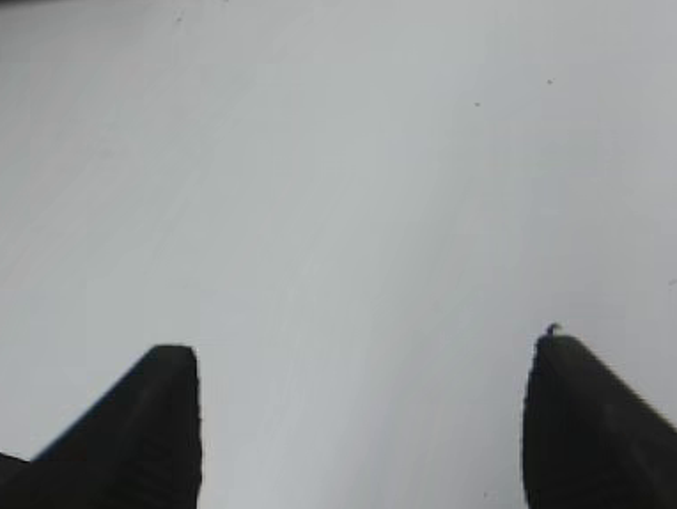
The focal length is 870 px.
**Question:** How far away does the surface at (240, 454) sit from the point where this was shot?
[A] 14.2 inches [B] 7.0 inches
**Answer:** A

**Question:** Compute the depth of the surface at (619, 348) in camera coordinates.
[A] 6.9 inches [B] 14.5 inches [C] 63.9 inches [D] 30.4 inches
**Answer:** B

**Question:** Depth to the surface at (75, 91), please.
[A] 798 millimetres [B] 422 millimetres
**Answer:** B

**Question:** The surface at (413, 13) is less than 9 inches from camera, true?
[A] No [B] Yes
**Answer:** A

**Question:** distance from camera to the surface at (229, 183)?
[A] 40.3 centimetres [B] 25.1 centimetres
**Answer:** A

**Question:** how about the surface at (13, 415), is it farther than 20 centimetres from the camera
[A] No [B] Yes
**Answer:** B

